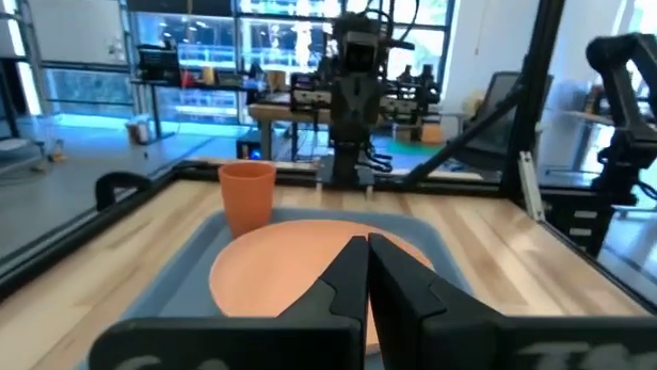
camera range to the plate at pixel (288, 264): 45.5 cm.
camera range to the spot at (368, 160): 78.8 cm.
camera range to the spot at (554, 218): 76.0 cm.
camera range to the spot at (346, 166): 75.0 cm.
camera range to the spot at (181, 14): 396.5 cm.
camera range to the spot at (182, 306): 36.9 cm.
